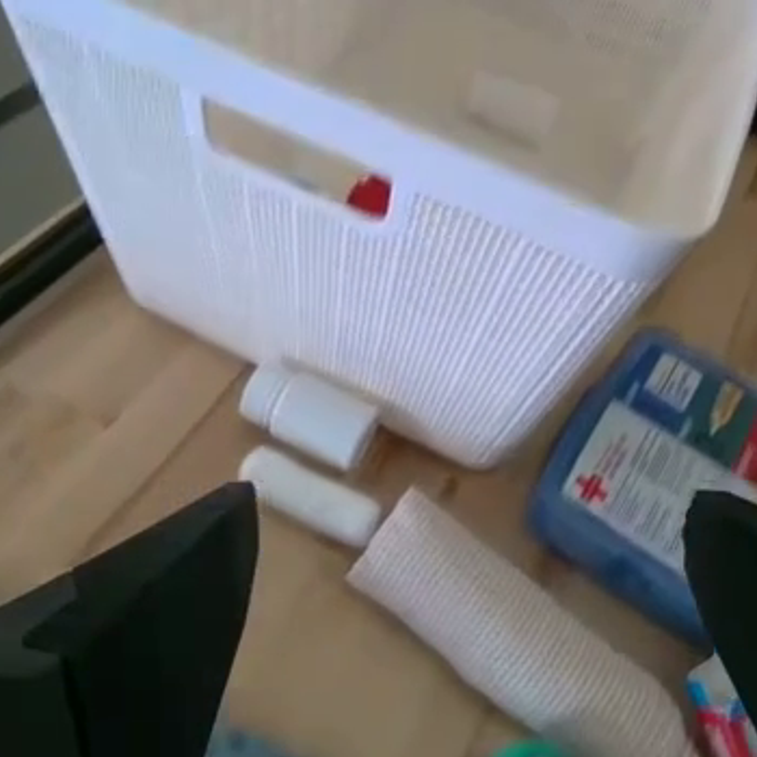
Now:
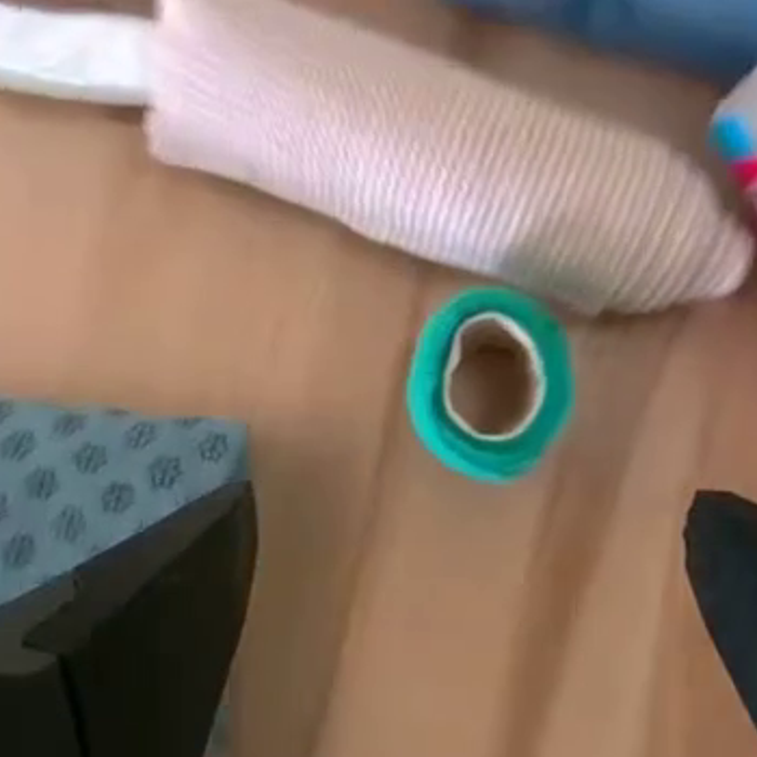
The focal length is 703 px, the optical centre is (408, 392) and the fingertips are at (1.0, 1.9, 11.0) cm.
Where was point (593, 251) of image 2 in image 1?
[607, 740]
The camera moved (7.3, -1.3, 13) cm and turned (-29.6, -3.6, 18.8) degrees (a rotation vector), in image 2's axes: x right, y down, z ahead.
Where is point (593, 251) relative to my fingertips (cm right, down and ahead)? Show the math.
Match in image 1: (607, 740)
Lens distortion: small
Corrected for the turn = (607, 740) rotated by (29.6, 3.6, -18.8) degrees = (675, 278)
Parallax in x = 675 − 593 = 82 px
Pixels from centre = 675 − 408 = 267 px
Depth = (focal length × move right − pixels from centre × move ahead) ÷ parallax = (703 × 7.3 − 267 × 13) ÷ 82 = (5131.9 − 3471) ÷ 82 = 1660.9 ÷ 82 = 20.3 cm
Right of the camera = (x − centre x) × depth ÷ focal length = (593 − 408) × 20.3 ÷ 703 = 5.3 cm
Down from the camera = (y − centre y) × depth ÷ focal length = (251 − 392) × 20.3 ÷ 703 = -4.1 cm
Offset = (right, down, depth) − fingertips = (5.3, -4.1, 20.3) − (1.0, 1.9, 11.0) = (4.3, -6.0, 9.3) cm
If I closed now, would that point be between the fingertips? no
